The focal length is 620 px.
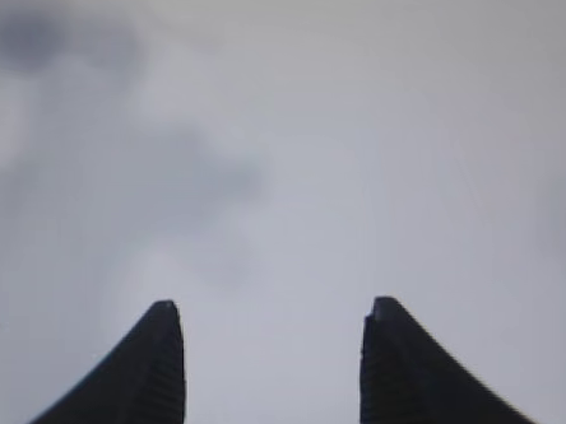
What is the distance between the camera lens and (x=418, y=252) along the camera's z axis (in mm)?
422

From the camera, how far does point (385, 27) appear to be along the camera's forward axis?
44.6 cm

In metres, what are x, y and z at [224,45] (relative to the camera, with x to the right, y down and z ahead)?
(-0.040, -0.114, 0.424)

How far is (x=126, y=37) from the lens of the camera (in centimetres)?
41.4

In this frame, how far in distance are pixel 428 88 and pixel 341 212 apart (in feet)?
0.37

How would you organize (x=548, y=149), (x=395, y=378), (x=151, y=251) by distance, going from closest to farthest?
(x=395, y=378)
(x=151, y=251)
(x=548, y=149)

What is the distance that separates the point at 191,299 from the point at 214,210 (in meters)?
0.06

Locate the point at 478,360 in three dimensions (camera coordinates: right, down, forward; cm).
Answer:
(12.8, 9.7, 41.7)

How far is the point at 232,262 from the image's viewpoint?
15.79 inches

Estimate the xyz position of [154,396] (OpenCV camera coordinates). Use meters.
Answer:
(-0.018, 0.027, 0.092)

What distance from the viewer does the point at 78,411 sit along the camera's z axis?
79 mm

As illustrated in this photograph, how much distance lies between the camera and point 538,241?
438 mm

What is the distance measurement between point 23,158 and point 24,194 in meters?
0.02

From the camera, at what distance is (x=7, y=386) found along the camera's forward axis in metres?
0.37

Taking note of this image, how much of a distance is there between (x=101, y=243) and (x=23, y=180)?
0.06 m

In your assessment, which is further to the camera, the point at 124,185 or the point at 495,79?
the point at 495,79

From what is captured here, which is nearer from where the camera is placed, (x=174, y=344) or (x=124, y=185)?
(x=174, y=344)

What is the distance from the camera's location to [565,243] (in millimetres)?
440

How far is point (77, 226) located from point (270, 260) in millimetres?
123

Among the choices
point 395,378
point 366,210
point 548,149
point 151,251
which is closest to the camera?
point 395,378

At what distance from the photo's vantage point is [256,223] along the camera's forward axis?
1.338ft

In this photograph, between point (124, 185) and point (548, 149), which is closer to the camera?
point (124, 185)

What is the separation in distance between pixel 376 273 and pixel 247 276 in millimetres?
85
